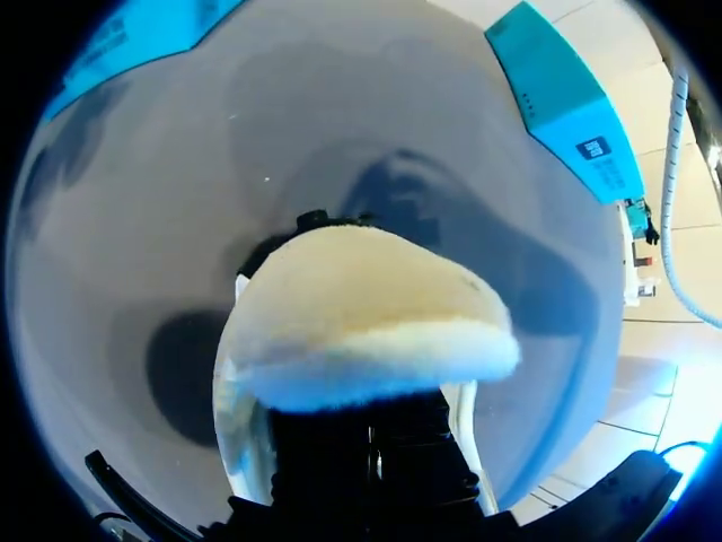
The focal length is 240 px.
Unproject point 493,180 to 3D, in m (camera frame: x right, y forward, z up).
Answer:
(0.111, 0.193, 0.093)

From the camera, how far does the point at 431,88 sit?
0.172 m

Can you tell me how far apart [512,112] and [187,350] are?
0.416 m

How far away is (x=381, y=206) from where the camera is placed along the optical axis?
151mm

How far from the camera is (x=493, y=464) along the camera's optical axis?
7.81 inches

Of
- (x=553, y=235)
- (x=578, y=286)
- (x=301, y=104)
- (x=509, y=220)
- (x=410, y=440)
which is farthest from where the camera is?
(x=578, y=286)

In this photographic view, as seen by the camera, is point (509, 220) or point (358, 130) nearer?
point (358, 130)

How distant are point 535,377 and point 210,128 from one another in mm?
390

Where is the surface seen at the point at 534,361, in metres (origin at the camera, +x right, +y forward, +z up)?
(0.179, 0.215, -0.096)

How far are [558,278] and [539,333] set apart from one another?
0.262 feet

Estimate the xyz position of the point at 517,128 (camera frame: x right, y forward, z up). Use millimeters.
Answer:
(181, 221, 193)

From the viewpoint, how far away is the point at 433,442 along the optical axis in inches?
2.37

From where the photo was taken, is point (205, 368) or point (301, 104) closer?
point (205, 368)

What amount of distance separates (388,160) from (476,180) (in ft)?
0.280

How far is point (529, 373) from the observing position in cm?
21.2

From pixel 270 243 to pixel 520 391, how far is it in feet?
0.910

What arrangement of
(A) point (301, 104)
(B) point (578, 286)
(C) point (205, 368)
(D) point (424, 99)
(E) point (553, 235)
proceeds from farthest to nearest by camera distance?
(B) point (578, 286) → (E) point (553, 235) → (D) point (424, 99) → (A) point (301, 104) → (C) point (205, 368)

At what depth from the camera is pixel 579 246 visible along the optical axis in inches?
10.66

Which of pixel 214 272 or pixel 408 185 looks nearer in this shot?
pixel 214 272

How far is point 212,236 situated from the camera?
113 millimetres

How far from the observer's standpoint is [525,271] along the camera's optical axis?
0.674 ft

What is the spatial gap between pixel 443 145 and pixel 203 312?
21.4cm

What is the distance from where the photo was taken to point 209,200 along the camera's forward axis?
112 millimetres
